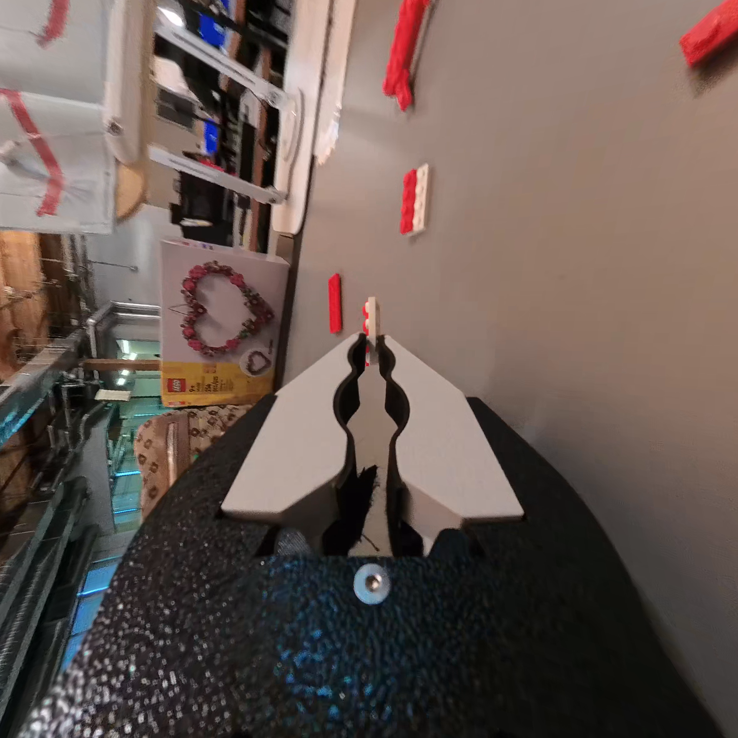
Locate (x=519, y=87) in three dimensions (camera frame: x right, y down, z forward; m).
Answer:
(0.058, -0.108, 0.119)

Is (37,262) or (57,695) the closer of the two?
(57,695)

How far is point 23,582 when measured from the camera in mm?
4288

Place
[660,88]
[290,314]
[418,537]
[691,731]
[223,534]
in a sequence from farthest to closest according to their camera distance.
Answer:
[290,314]
[418,537]
[660,88]
[223,534]
[691,731]

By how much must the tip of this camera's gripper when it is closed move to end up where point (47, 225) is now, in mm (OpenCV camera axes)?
(-266, -104, 104)

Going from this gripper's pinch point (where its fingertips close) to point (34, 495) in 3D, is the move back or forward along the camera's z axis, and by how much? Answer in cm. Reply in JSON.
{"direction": "forward", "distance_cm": 478.4}

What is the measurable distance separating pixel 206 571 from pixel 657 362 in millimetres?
115

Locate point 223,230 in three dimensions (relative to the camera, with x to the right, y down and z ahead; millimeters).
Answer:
(-1118, -1065, 2386)

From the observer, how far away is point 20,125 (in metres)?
0.254

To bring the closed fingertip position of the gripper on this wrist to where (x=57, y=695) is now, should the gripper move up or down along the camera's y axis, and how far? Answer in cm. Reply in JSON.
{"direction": "down", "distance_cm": 5.9}

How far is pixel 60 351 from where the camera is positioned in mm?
4704

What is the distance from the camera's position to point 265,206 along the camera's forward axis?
154.1cm

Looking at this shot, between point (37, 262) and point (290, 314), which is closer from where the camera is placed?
point (290, 314)

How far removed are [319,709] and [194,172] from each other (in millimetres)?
432

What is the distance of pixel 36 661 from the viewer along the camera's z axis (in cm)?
433.4

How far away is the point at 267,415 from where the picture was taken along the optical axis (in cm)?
8.8

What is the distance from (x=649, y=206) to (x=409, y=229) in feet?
0.350

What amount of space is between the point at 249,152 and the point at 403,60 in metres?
1.514

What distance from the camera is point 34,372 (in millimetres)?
3993

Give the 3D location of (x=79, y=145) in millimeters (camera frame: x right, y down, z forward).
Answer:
(-247, -190, 264)

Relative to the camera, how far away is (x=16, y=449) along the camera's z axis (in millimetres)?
4493

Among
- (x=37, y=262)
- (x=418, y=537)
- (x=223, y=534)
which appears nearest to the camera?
(x=223, y=534)

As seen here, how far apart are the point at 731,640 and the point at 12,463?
6854mm

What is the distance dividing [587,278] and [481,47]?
119mm

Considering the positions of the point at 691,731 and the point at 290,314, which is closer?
the point at 691,731

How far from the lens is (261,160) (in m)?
1.347

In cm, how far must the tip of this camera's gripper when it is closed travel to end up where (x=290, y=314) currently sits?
26.3
